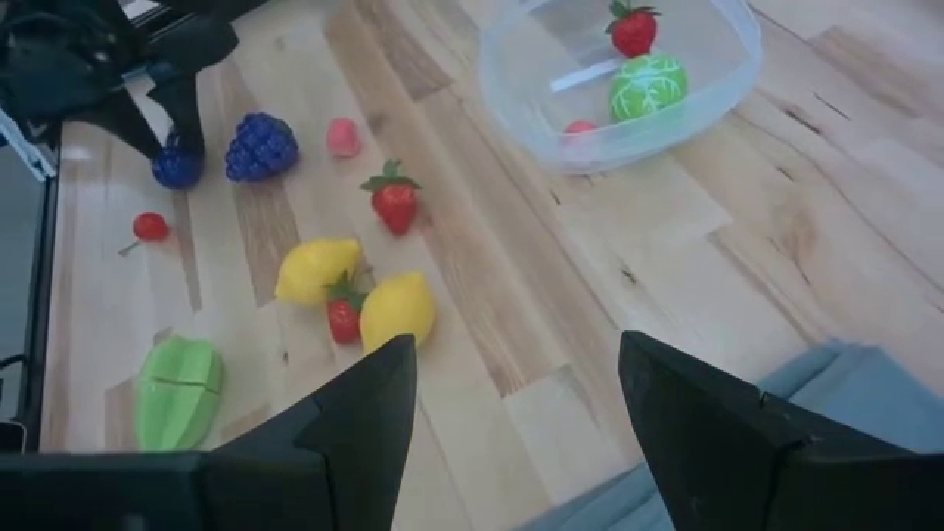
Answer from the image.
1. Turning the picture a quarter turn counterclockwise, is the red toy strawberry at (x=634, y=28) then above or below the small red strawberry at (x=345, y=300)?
above
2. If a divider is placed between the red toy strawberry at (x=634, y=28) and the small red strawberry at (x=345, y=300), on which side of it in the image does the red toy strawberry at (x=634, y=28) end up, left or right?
right
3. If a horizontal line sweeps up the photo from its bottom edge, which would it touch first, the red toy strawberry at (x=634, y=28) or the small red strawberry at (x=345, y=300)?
the small red strawberry
